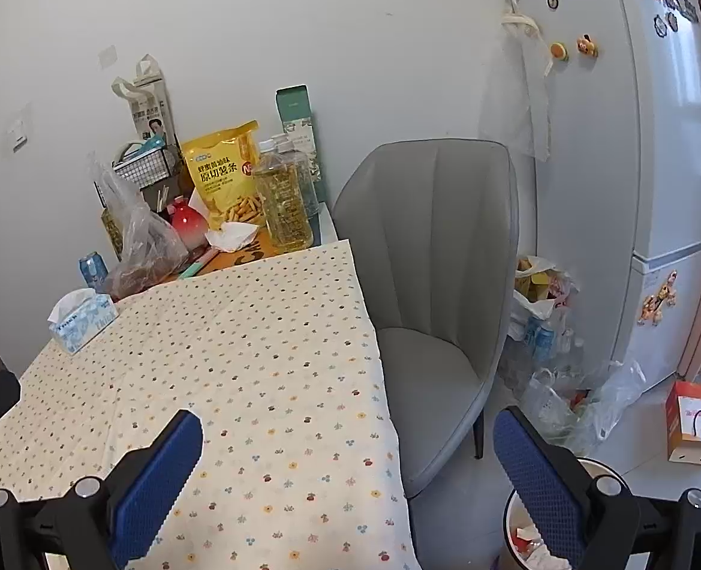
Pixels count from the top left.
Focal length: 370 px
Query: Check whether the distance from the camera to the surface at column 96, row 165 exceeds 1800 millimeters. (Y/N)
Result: N
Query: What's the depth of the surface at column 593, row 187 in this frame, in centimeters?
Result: 84.9 centimeters
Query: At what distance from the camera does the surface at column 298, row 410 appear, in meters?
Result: 0.351 meters
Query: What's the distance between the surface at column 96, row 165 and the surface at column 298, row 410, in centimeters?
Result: 78.7 centimeters
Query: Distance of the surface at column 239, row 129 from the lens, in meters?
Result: 0.829 meters
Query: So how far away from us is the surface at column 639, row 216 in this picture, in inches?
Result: 27.6 inches
